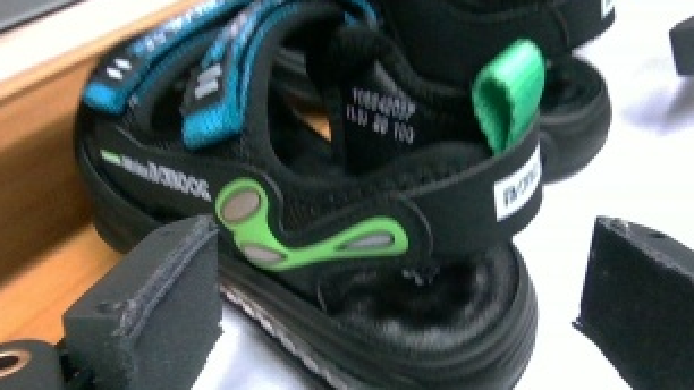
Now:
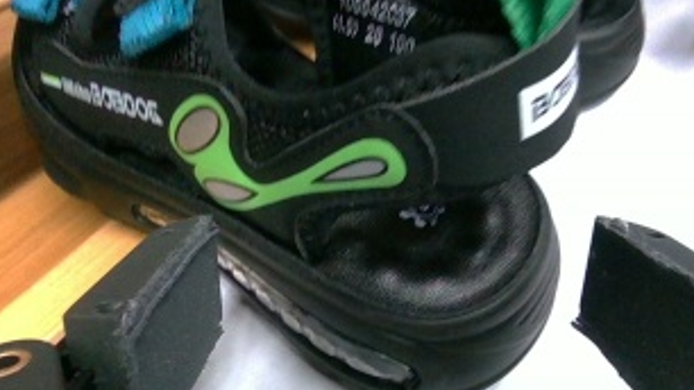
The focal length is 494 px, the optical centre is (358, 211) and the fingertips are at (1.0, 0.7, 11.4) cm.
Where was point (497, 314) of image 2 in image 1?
[484, 357]
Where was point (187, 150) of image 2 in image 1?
[229, 221]
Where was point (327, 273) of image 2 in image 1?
[343, 322]
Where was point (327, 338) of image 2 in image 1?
[342, 379]
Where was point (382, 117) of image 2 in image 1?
[390, 202]
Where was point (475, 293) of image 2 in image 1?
[465, 340]
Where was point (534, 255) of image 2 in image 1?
[513, 308]
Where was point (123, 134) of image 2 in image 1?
[173, 205]
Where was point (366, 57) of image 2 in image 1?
[373, 140]
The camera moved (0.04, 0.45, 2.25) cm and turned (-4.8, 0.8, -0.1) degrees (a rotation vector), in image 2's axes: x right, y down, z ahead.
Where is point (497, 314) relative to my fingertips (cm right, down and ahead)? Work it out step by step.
Match in image 1: (484, 357)
Lens distortion: small
Corrected for the turn = (484, 357) rotated by (4.8, -0.8, 0.1) degrees = (474, 313)
Shift in x = 474 - 497 = -23 px
Pixels from centre = 474 - 358 = 116 px
Depth = (focal length · move right - pixels from centre · move ahead) / shift = (494 · 0.04 - 116 · 2.25) / (-23) = (19.76 - 261) / (-23) = -241.24 / (-23) = 10.5 cm
Right of the camera = (x - centre x) · depth / focal length = (497 - 358) · 10.5 / 494 = 3.0 cm
Down from the camera = (y - centre y) · depth / focal length = (314 - 211) · 10.5 / 494 = 2.2 cm
From the fingertips = (right, down, depth) - fingertips = (3.0, 2.2, 10.5) - (1.0, 0.7, 11.4) = (2.0, 1.5, -0.9) cm
Would closing now pinch that exact spot? maybe
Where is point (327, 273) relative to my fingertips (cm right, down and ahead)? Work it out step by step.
Match in image 1: (343, 322)
Lens distortion: small
Corrected for the turn = (343, 322) rotated by (4.8, -0.8, 0.1) degrees = (336, 279)
Shift in x = 336 - 327 = 9 px, too small to triangulate
Depth ≈ 10.6 cm
Right of the camera = (x - centre x) · depth / focal length = (327 - 358) · 10.6 / 494 = -0.7 cm
Down from the camera = (y - centre y) · depth / focal length = (273 - 211) · 10.6 / 494 = 1.3 cm
From the fingertips = (right, down, depth) - fingertips = (-0.7, 1.3, 10.6) - (1.0, 0.7, 11.4) = (-1.7, 0.6, -0.8) cm
Would closing now pinch that exact spot? yes
